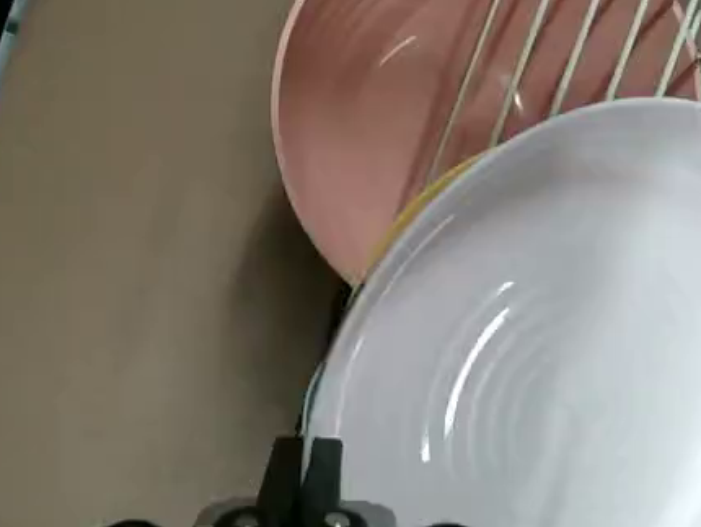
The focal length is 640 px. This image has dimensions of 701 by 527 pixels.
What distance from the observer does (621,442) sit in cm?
18.7

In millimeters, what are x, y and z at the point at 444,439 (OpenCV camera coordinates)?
(25, 47, 168)

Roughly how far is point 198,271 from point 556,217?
0.280m

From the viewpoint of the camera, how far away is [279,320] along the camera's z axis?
1.320ft

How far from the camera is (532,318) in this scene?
0.170 metres

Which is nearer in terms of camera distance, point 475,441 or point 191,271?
point 475,441

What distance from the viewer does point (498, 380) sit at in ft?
0.560

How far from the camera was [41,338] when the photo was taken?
15.51 inches

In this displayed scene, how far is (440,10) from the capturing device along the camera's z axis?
0.342 meters

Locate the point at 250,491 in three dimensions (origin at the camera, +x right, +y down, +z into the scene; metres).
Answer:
(-0.064, 0.146, 0.402)

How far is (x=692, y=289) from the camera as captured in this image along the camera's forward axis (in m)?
0.185

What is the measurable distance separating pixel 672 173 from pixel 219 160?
11.36 inches

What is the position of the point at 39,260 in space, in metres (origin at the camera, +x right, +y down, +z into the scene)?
(-0.195, -0.002, 0.394)

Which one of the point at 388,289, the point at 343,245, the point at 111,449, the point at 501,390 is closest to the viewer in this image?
the point at 388,289

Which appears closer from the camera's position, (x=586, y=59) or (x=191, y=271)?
(x=586, y=59)

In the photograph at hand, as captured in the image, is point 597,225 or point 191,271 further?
point 191,271

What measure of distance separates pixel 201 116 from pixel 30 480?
10.01 inches

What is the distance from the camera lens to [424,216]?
145 millimetres

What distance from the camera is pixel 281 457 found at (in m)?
0.137

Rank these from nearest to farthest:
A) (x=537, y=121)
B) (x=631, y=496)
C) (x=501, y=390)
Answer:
(x=501, y=390) < (x=631, y=496) < (x=537, y=121)

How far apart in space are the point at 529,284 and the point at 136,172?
0.299 meters

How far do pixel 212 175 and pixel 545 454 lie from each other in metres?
0.284

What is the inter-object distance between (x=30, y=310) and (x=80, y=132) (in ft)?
0.381
